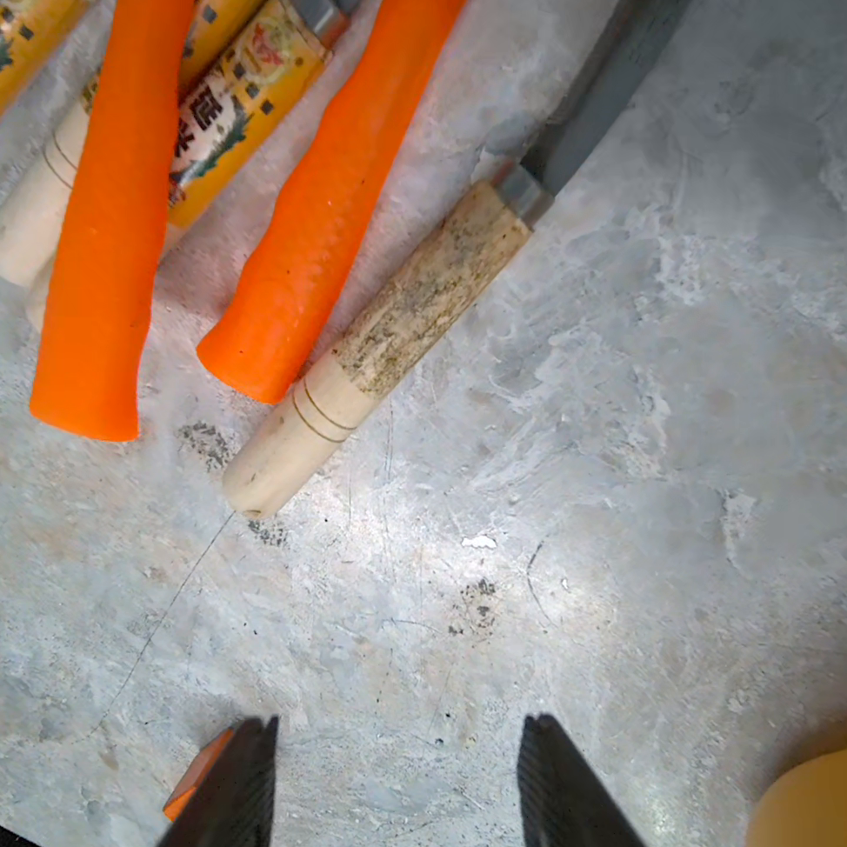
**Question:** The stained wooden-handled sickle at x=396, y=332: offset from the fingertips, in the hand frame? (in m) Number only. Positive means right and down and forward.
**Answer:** [0.002, -0.033, 0.096]

